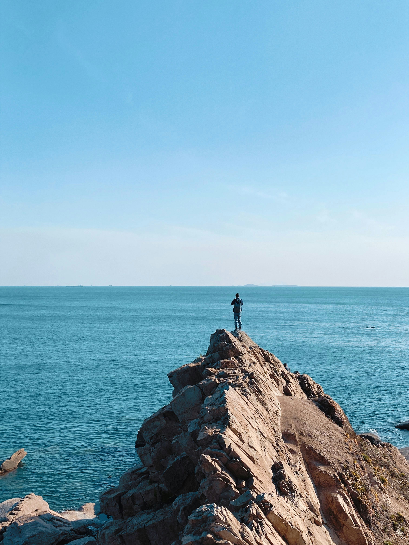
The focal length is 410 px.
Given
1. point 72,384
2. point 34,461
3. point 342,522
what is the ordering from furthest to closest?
point 72,384 > point 34,461 > point 342,522

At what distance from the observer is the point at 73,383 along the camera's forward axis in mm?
64500

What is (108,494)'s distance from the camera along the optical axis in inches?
1081

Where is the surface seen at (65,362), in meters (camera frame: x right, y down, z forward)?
(-26.93, 17.54, 79.50)

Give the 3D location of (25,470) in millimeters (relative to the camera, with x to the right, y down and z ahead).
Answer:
(-16474, 18282, 37781)

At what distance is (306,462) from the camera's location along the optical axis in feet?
70.5

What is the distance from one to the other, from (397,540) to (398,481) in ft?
23.0

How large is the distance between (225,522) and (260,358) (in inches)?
793

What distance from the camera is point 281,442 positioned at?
21.3 m

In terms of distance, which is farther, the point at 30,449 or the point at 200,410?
the point at 30,449

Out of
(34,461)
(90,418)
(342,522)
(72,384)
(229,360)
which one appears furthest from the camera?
(72,384)

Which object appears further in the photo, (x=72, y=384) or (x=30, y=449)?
(x=72, y=384)

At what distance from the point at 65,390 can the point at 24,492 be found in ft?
88.6

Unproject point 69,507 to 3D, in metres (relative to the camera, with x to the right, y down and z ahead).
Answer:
(-10.58, 18.41, 32.06)

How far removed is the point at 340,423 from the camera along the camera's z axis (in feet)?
89.6

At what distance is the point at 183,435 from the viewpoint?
2348 centimetres

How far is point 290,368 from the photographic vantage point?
68.9m

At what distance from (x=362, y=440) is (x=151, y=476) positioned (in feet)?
47.5

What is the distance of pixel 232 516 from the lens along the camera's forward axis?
1338 cm

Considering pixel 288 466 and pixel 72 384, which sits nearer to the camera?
pixel 288 466

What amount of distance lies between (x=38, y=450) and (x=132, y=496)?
21.3 m

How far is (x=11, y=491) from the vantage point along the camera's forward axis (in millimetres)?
34375

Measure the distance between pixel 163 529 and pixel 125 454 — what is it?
21512 mm
